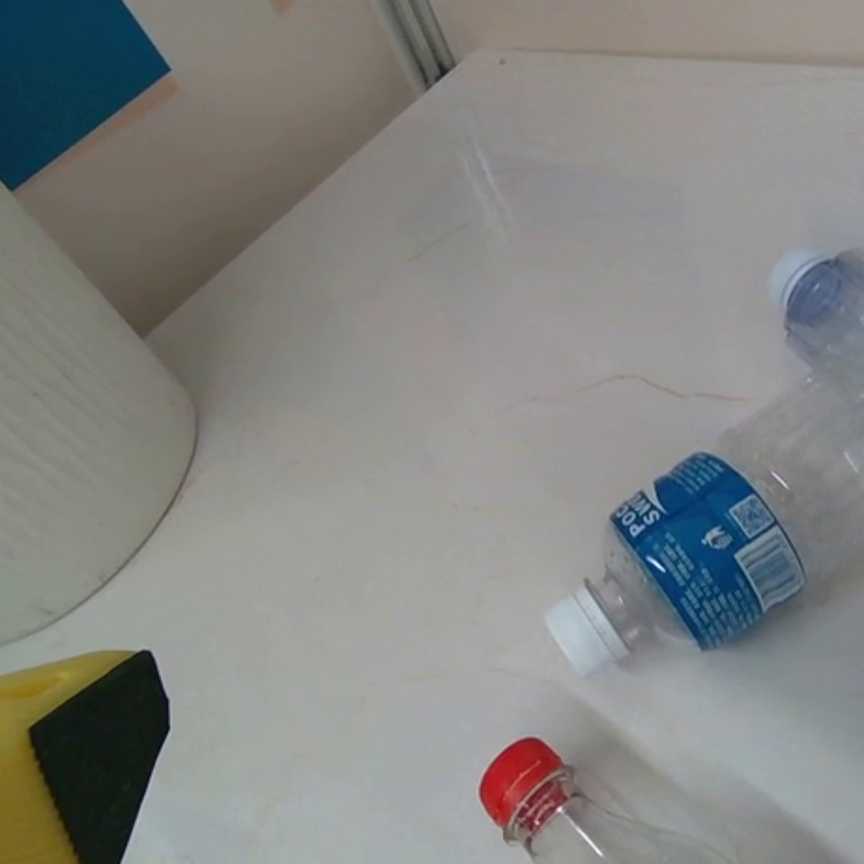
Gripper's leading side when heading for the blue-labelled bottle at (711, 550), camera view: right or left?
right
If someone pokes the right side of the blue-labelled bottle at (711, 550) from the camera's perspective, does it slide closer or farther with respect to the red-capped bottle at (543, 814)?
closer
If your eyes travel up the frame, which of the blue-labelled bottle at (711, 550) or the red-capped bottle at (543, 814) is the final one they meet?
the blue-labelled bottle
